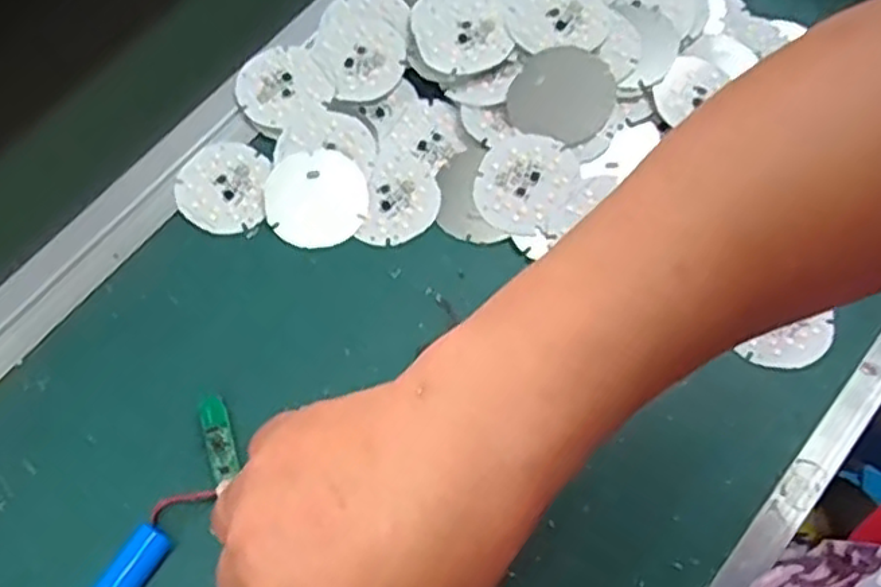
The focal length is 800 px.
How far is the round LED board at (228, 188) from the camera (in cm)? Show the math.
Edge pixels: (173, 188), (265, 188)
Physical span ≈ 5.6 cm
Span in pixels = 265 − 173 = 92 px
Distance = focal length × physical span ÷ span in pixels = 800 × 5.6 ÷ 92 = 48.7 cm
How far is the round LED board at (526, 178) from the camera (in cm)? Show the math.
Edge pixels: (473, 182), (580, 182)
Physical span ≈ 6.2 cm
Span in pixels = 580 − 473 = 107 px
Distance = focal length × physical span ÷ span in pixels = 800 × 6.2 ÷ 107 = 46.4 cm
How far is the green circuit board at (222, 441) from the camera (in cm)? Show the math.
Edge pixels: (208, 396), (230, 481)
Physical span ≈ 4.6 cm
Span in pixels = √((230 − 208)² + (481 − 396)²) = 88 px
Distance = focal length × physical span ÷ span in pixels = 800 × 4.6 ÷ 88 = 41.8 cm
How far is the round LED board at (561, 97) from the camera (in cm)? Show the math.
Edge pixels: (506, 97), (616, 97)
Physical span ≈ 6.5 cm
Span in pixels = 616 − 506 = 110 px
Distance = focal length × physical span ÷ span in pixels = 800 × 6.5 ÷ 110 = 47.3 cm
